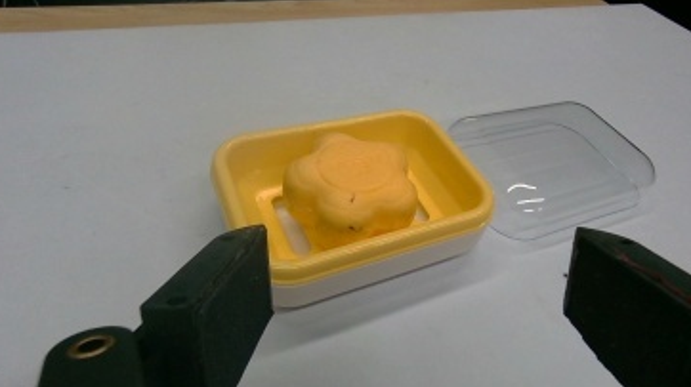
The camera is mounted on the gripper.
Q1. Could you tell me whether the yellow flower-shaped soap near <348, 187> would fit into a gap 4 centimetres wide? (yes/no)
A1. No

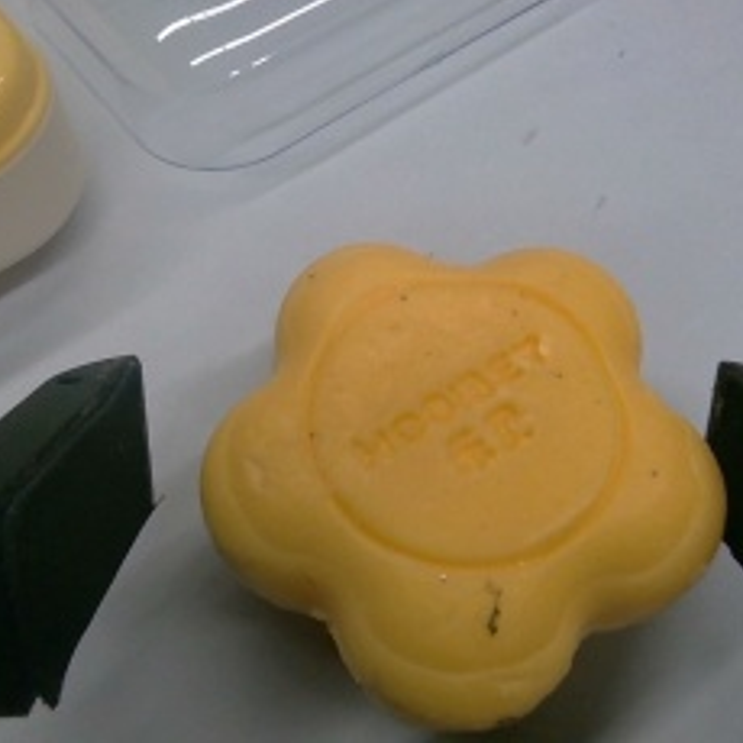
Q2. Could you tell me whether the yellow flower-shaped soap bar near <466, 502> would fit into a gap 4 centimetres wide? (yes/no)
A2. No

